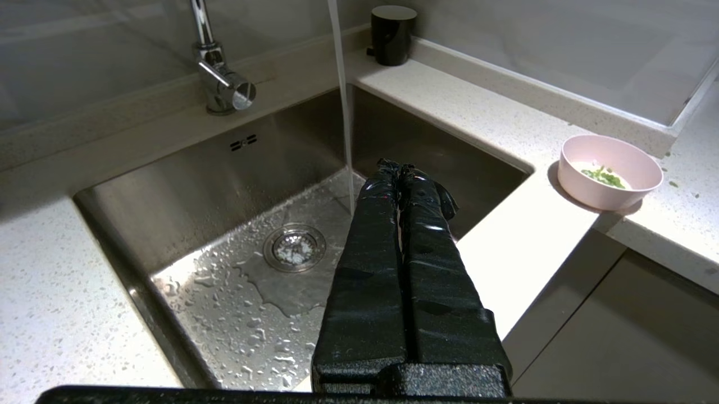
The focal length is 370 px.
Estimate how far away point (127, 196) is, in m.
0.528
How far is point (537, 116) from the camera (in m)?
0.636
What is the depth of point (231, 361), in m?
0.524
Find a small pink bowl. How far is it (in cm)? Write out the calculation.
Position in the image: (620, 156)
Opposite edges: (560, 158), (653, 189)
Size in the image = √((653 − 560)² + (189 − 158)²) = 98 px
Actual size ≈ 12.5 cm
Depth = focal length × actual size ÷ size in the image = 370 × 12.5 ÷ 98 = 47.2 cm
